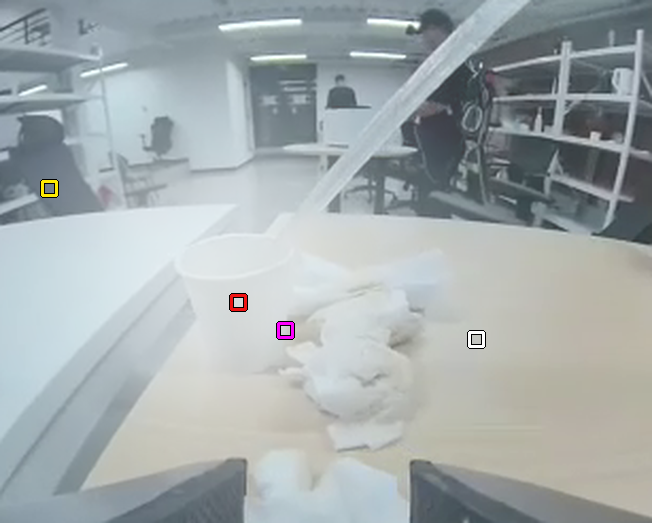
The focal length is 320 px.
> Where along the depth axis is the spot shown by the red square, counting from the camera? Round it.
Roughly 17 cm.
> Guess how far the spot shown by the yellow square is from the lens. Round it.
Roughly 113 cm.
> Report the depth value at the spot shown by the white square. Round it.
Roughly 22 cm.
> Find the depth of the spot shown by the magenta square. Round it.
Roughly 20 cm.
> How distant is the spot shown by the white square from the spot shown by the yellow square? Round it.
Roughly 163 cm.
